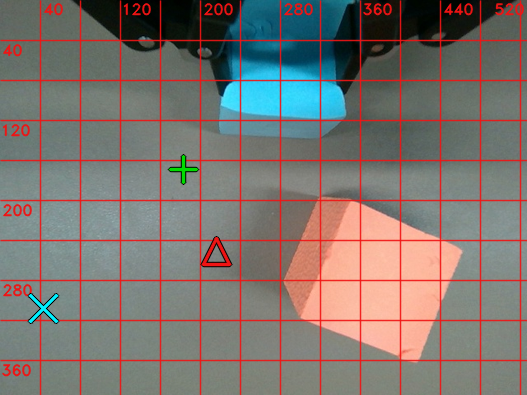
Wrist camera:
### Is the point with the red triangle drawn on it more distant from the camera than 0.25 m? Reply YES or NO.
NO.

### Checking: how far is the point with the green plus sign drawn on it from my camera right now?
The point with the green plus sign drawn on it sits about 0.199 m away.

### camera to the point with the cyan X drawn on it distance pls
Maybe 0.194 m.

